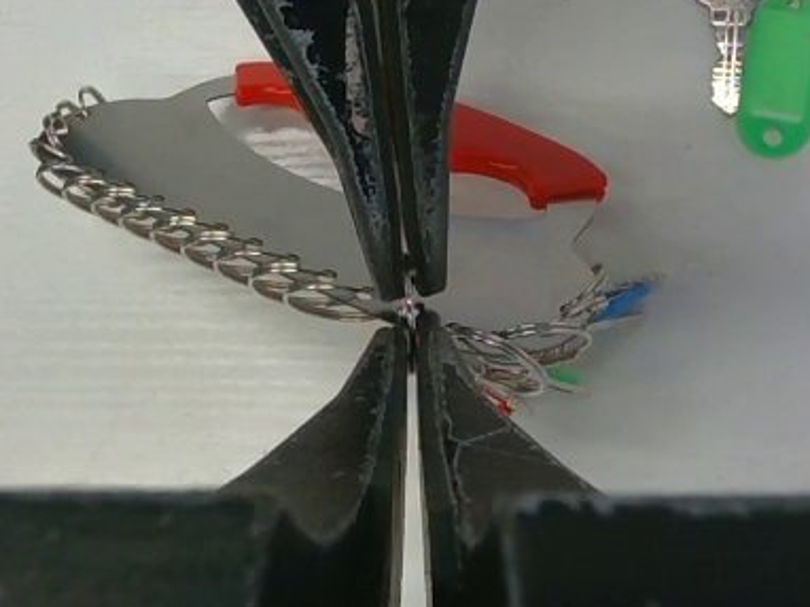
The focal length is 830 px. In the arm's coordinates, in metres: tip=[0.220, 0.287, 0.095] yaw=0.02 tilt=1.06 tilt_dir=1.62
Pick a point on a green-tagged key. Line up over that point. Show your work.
Green-tagged key: pixel (762, 54)
Going straight down, the gripper lands at: (433, 359)
Offset right in the image: about 0.095 m
Offset up in the image: about 0.085 m
Image right, in the arm's axes = (cos(yaw), sin(yaw)) = (cos(0.02), sin(0.02)) = (1.000, 0.020)
Image up, in the arm's axes = (-sin(yaw), cos(yaw)) = (-0.020, 1.000)
Move = offset right * image right + offset up * image up = 0.095 * (1.000, 0.020) + 0.085 * (-0.020, 1.000) = (0.093, 0.087) m
Target = tip + move = (0.220, 0.287) + (0.093, 0.087) = (0.313, 0.374) m
Distance to move = sqrt(0.093^2 + 0.087^2) = 0.127 m
Lined up to begin with (within 0.02 m)? 0.127 >= 0.02, so no
